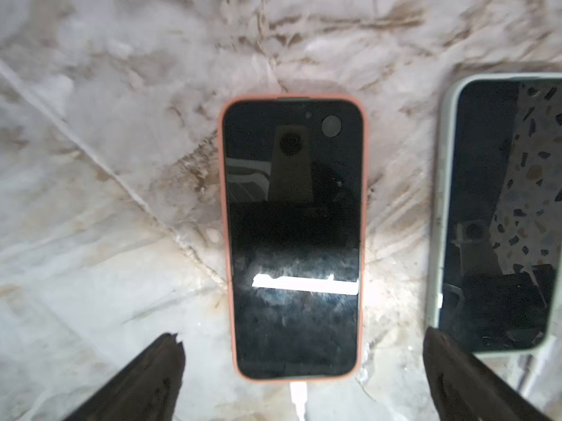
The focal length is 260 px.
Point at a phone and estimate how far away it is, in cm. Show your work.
Position in the image: (293, 149)
Edges: (292, 97), (298, 379)
Apparent size = sqrt((298 - 292)**2 + (379 - 97)**2) = 282 px
Physical size ~ 14.5 cm
Distance = focal length * physical size / apparent size = 260 * 14.5 / 282 = 13.4 cm
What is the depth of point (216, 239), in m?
0.147
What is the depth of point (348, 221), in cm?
13.8
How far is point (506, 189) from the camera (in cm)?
14.1
